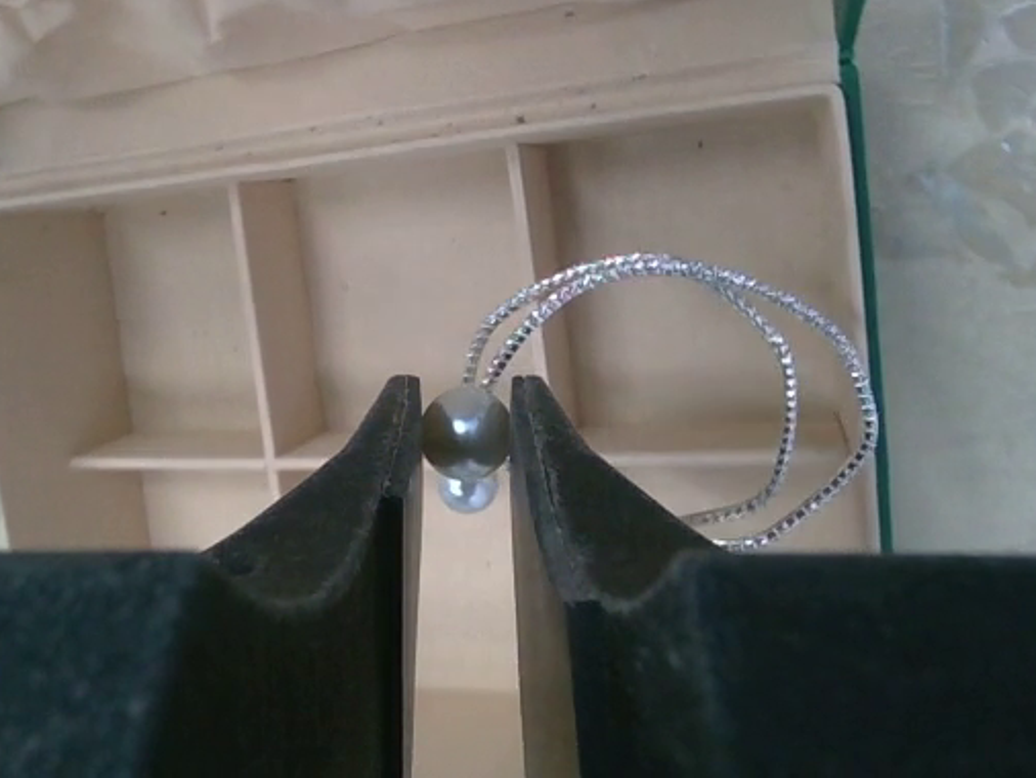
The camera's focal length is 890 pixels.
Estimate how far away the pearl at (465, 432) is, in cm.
13.1
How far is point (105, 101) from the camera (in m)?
0.219
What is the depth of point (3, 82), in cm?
19.5
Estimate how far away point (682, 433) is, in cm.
23.1
